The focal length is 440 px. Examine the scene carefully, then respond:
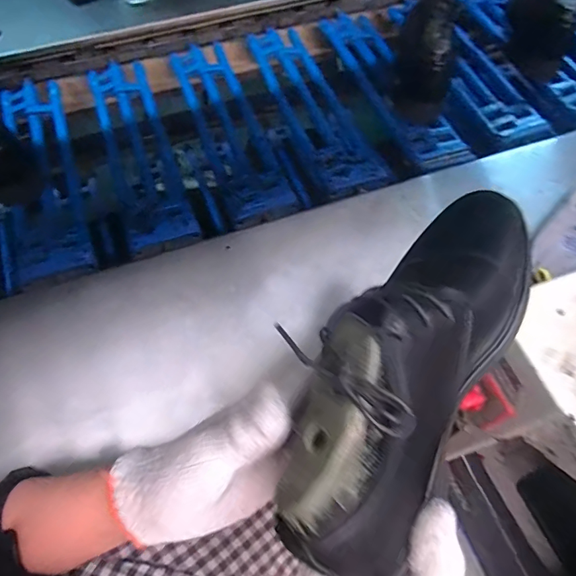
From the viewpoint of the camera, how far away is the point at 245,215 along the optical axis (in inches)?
23.75

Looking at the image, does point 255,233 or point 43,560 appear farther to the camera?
point 255,233

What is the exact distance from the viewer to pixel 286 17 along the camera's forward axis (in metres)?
0.817

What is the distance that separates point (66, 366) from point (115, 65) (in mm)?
535

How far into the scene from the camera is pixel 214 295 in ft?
1.660

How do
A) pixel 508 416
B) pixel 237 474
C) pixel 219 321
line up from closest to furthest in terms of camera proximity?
pixel 237 474 < pixel 508 416 < pixel 219 321

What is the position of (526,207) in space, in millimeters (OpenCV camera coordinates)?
(313, -106, 599)

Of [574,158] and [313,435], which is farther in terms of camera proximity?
[574,158]

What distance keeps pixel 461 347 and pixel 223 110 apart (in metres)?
0.588

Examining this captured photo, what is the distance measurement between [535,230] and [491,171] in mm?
107

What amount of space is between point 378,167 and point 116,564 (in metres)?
0.582

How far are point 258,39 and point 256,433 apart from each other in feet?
2.458

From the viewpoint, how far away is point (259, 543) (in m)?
0.476

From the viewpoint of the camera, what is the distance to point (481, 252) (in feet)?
0.995

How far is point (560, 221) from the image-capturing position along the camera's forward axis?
563 millimetres

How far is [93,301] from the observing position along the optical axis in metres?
0.507

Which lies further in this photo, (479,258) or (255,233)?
(255,233)

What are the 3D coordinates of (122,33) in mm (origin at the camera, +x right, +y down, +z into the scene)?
(-280, -431, 740)

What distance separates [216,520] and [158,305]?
11.00 inches

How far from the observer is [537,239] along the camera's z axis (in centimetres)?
55.8

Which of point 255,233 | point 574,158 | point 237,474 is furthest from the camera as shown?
point 574,158

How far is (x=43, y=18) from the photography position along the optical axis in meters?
0.826

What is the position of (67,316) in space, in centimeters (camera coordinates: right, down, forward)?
(-25.5, 3.3, 50.1)
